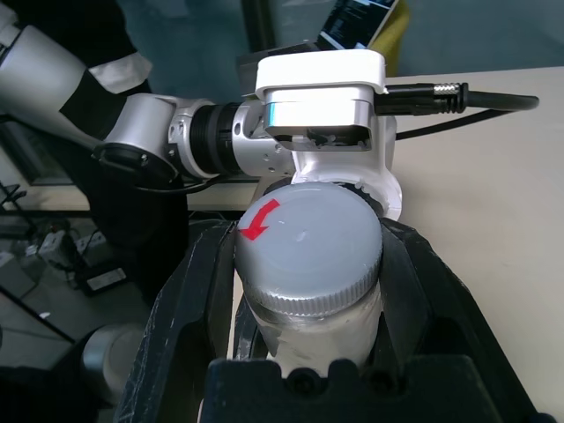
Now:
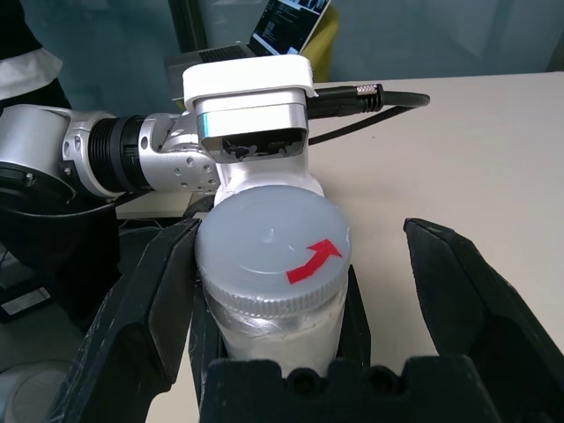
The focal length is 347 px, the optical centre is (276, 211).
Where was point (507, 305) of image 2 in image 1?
on the gripper
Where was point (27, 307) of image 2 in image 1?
[107, 285]
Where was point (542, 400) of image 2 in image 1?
on the gripper
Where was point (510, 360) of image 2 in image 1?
on the gripper
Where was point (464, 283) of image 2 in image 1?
on the gripper
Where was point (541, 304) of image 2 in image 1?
out of view
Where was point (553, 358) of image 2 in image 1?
on the gripper
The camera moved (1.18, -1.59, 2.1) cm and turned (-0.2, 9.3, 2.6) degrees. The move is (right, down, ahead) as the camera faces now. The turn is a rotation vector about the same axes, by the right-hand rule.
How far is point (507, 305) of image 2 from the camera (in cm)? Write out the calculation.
Match in image 1: it moves with the camera, so can't triangulate
Depth ≈ 7.6 cm
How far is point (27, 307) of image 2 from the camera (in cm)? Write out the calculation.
Match in image 1: (107, 285)
Lens distortion: small
Corrected for the turn = (107, 285) rotated by (0.2, -9.3, -2.6) degrees = (35, 301)
Disparity in x = 35 - 27 = 8 px, too small to triangulate
Depth ≈ 98.9 cm
